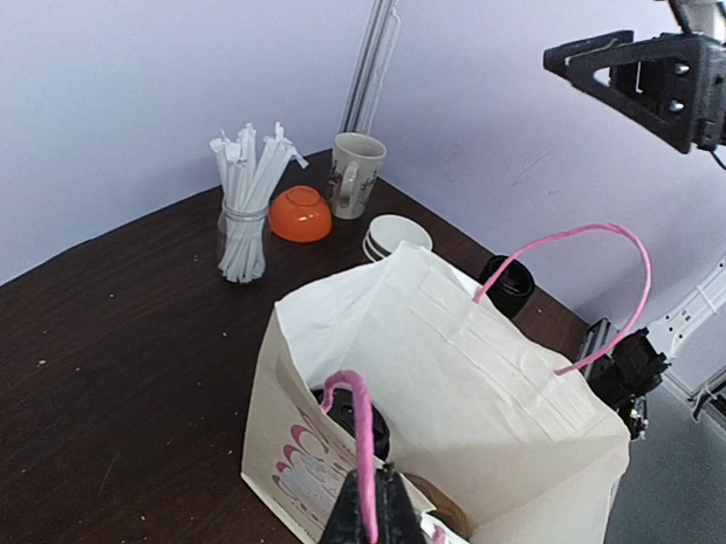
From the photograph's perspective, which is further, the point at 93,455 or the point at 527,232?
the point at 527,232

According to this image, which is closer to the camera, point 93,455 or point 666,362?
point 93,455

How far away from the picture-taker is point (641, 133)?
53.8 cm

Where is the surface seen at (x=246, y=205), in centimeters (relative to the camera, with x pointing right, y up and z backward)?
(-14.4, 8.3, -46.7)

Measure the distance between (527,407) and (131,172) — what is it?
635mm

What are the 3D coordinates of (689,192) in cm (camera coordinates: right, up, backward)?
(57.0, 14.5, -51.6)

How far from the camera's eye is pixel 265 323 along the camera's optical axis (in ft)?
1.690

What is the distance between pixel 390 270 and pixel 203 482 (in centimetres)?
29.4

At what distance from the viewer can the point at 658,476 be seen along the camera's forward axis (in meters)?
0.454

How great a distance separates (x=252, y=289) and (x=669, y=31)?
79.5cm

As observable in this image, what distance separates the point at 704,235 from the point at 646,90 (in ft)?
1.879

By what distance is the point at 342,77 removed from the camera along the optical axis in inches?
31.87

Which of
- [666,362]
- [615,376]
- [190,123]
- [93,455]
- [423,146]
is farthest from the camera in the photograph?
[423,146]

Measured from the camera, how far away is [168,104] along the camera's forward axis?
53.4 cm

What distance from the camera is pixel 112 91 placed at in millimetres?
446

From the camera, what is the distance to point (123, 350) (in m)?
0.424

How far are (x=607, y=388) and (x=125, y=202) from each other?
838 millimetres

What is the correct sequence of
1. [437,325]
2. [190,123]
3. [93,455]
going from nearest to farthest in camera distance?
[437,325] → [93,455] → [190,123]

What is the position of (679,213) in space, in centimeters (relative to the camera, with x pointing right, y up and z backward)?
(56.4, 11.0, -54.1)

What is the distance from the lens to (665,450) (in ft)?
1.620

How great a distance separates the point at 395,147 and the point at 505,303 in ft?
1.544

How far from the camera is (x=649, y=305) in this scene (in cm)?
63.4

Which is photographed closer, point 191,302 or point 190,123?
point 191,302
